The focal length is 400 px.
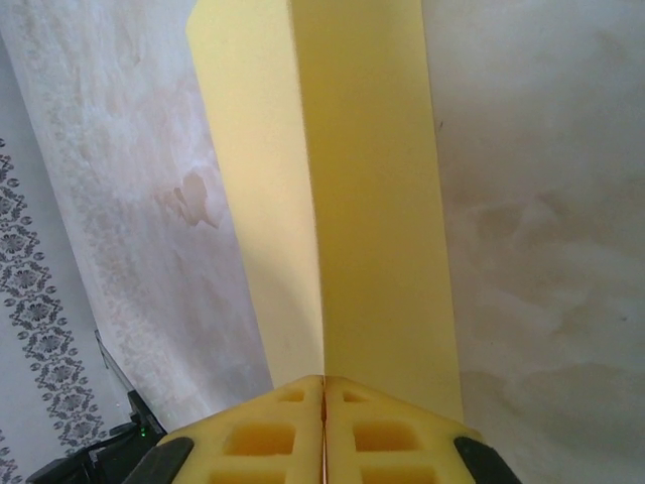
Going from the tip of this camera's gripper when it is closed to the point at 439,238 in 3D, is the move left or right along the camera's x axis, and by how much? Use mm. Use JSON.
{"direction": "right", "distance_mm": 26}

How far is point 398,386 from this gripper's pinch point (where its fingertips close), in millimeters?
20

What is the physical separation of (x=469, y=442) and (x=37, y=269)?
0.743 m

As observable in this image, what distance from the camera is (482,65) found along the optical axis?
2.90 inches

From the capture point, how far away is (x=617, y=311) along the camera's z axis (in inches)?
2.70

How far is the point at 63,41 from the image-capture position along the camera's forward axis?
0.296m

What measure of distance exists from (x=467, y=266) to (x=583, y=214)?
2.6 cm

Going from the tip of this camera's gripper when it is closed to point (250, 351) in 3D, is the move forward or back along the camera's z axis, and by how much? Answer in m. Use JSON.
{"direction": "forward", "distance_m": 0.104}

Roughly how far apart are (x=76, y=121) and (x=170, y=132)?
214 millimetres

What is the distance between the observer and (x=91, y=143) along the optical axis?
323 millimetres

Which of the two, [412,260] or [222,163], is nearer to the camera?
[412,260]

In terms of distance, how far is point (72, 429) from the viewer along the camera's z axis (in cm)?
69.6

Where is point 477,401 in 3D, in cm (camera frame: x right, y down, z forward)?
(3.8, 3.9, 9.8)

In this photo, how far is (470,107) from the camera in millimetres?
78

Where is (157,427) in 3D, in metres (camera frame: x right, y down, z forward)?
(-0.193, 0.211, 0.460)

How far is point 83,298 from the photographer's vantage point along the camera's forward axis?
0.678m

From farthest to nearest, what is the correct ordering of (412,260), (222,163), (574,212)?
1. (222,163)
2. (412,260)
3. (574,212)

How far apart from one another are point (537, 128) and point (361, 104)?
0.113ft

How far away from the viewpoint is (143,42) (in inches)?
7.33

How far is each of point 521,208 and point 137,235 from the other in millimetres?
280

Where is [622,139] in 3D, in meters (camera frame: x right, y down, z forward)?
(0.047, -0.017, 0.061)

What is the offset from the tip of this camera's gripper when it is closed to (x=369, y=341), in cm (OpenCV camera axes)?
(1.1, -1.2, 0.4)

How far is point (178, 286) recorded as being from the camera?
25.3 centimetres

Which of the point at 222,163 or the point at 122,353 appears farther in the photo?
the point at 122,353

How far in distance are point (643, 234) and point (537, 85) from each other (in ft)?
0.098

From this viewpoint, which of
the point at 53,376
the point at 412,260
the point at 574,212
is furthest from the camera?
the point at 53,376
